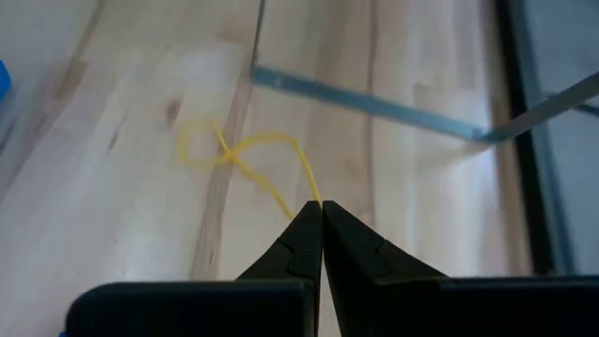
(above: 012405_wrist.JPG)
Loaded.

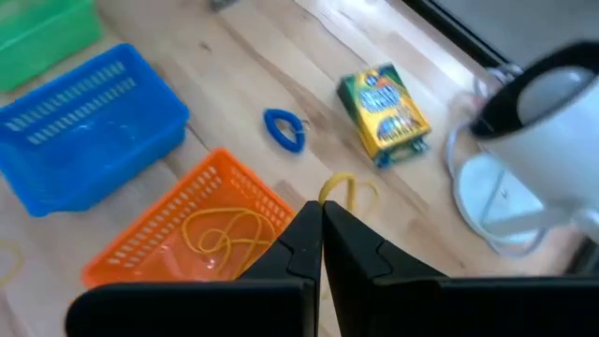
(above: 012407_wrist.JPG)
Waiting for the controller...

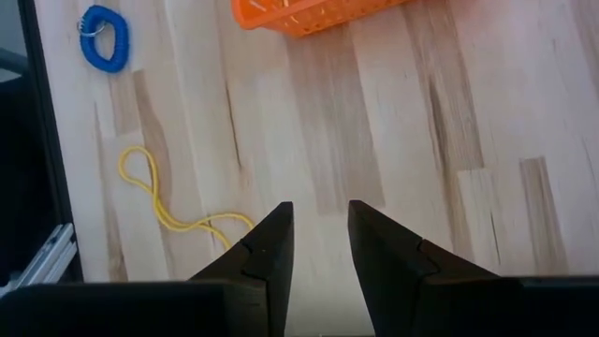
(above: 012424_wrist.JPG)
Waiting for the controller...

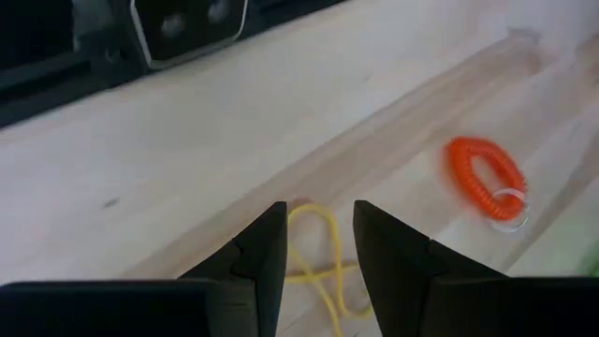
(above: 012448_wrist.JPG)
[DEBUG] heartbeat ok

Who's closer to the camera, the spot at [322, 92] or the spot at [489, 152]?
the spot at [322, 92]
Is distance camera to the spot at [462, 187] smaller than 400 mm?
yes
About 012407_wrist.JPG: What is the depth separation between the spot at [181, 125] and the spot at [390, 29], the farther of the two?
135 mm
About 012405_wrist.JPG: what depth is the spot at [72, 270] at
162 mm
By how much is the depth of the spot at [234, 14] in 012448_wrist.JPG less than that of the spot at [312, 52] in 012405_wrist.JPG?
129 mm
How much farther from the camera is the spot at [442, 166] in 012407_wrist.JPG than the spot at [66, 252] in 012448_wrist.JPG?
244 mm
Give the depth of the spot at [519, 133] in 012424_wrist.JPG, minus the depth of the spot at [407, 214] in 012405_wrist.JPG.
-51 mm
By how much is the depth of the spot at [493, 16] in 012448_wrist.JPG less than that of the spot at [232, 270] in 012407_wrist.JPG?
79 mm
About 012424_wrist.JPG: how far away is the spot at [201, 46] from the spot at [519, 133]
217 mm
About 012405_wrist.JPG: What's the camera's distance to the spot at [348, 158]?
224 mm
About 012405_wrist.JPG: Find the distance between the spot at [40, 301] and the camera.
154 mm
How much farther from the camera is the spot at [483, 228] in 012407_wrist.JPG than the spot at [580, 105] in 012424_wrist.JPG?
164 mm
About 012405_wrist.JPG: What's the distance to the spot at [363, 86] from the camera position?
249 mm
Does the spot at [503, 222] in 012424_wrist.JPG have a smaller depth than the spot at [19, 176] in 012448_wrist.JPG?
no
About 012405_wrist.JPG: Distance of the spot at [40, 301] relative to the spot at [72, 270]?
19 mm
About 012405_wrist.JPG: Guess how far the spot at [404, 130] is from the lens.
244 mm
